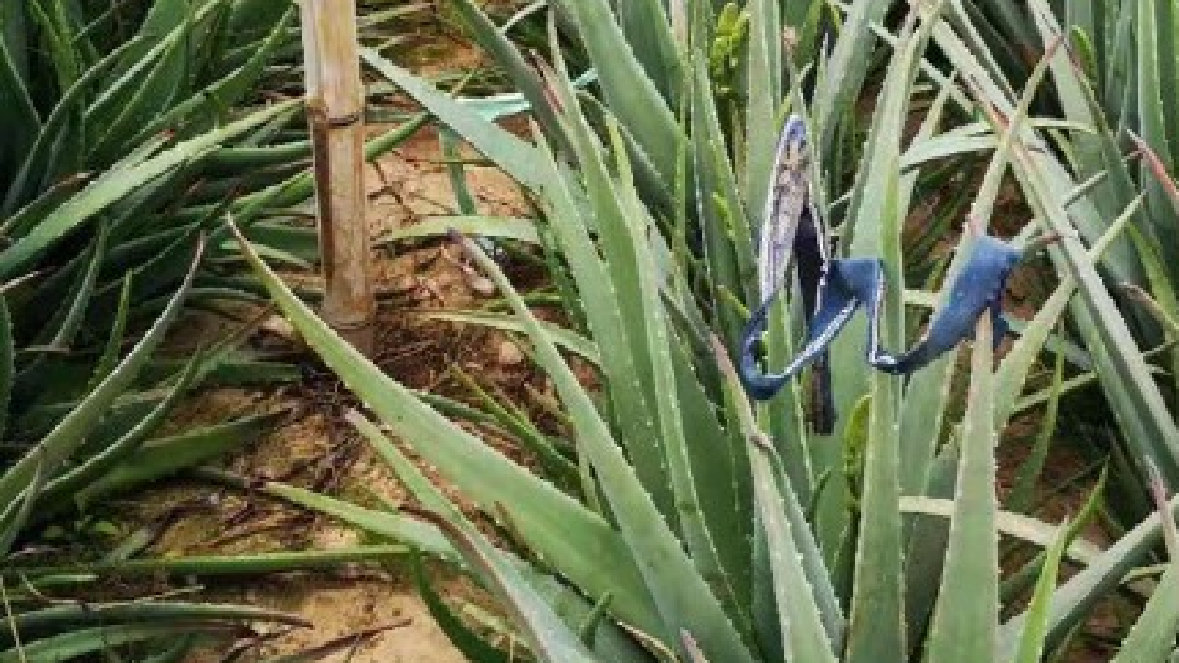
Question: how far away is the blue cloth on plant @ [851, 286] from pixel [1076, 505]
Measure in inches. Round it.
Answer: About 34 inches apart.

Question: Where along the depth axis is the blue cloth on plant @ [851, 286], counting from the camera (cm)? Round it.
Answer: Somewhere near 168 centimetres.

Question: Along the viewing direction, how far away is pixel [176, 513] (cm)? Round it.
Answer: Around 240 centimetres.

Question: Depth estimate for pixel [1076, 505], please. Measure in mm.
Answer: The depth is 2437 millimetres.

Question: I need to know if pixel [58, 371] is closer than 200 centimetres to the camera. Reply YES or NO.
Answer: NO

